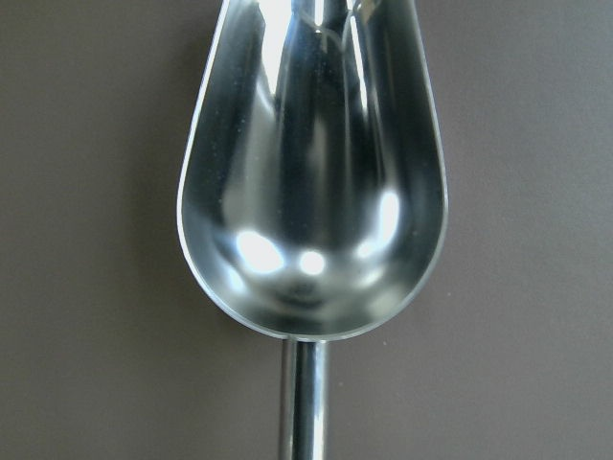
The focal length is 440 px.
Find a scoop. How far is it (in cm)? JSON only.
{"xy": [303, 248], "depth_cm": 17.7}
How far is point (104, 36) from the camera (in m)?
0.20
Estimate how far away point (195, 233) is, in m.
0.17
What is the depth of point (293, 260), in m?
0.18
